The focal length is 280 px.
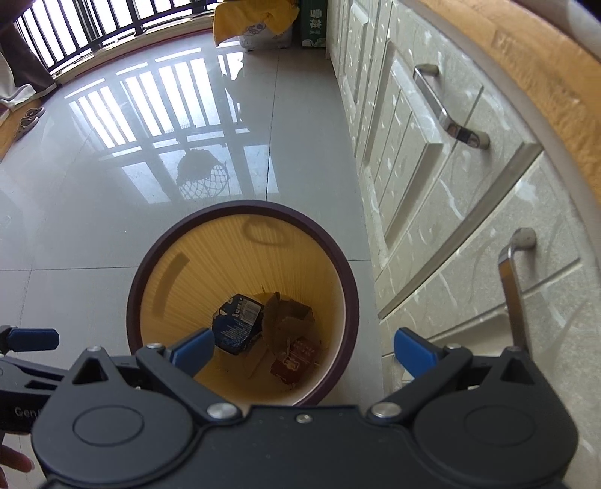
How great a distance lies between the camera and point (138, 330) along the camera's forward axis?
25.6cm

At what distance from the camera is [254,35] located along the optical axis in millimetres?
861

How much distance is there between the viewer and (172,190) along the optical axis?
649mm

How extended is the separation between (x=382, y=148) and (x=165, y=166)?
0.613 meters

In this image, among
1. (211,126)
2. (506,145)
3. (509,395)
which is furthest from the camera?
(211,126)

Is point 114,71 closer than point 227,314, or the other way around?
point 227,314

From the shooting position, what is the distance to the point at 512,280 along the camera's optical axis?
10.2cm

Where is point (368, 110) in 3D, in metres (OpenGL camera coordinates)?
(0.105, 0.260, -0.424)

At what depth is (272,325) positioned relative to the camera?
455 mm

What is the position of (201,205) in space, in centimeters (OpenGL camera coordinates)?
(-25.4, 13.4, -62.7)

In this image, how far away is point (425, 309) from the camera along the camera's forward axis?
25.5cm

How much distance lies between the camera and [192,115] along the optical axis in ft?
2.575

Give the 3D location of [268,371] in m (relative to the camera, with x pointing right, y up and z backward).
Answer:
(-0.069, -0.193, -0.460)

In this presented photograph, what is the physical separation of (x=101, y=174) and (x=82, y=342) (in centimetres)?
53.6

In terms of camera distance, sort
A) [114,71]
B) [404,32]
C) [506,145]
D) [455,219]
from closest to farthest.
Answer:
[506,145] → [455,219] → [404,32] → [114,71]

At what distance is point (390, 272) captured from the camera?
1.208 ft

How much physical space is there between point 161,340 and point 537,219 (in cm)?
36.7

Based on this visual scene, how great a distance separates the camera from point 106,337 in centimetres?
49.0

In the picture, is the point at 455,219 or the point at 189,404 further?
the point at 455,219

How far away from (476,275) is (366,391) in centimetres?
35.8

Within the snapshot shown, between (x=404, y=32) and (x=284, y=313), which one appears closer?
(x=404, y=32)

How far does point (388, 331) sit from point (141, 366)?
358mm

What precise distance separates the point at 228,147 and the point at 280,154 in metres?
0.154
